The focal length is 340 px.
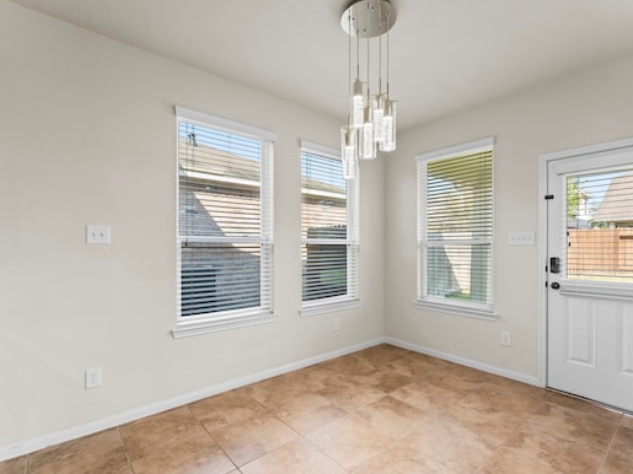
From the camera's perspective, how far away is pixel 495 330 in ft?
10.4

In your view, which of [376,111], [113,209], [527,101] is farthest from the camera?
[527,101]

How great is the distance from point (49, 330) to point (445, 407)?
2777 mm

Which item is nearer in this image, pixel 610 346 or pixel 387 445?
pixel 387 445

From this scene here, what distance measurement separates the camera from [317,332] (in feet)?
11.6

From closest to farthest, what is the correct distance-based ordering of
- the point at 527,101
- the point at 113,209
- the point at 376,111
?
1. the point at 376,111
2. the point at 113,209
3. the point at 527,101

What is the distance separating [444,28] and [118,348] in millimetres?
3095

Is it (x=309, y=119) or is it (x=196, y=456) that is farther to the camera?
(x=309, y=119)

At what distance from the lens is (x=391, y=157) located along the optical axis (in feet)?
13.7

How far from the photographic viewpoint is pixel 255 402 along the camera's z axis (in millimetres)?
2665

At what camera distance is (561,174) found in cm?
277

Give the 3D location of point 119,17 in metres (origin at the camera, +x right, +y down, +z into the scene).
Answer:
(-1.24, -1.39, 2.24)

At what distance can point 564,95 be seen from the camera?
9.06 feet

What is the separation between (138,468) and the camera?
74.9 inches

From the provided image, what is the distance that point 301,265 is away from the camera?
3427mm

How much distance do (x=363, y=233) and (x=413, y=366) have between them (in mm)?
1552

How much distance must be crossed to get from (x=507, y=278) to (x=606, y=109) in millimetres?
1553

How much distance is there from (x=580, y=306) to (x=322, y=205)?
250 cm

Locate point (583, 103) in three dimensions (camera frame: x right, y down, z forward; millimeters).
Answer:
(2152, -1072, 2654)

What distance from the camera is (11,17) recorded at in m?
2.14

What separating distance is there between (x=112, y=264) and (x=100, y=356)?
24.7 inches

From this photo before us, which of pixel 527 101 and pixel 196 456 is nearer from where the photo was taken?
pixel 196 456

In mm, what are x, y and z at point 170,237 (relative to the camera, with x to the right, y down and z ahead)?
(-1118, 9, 2650)
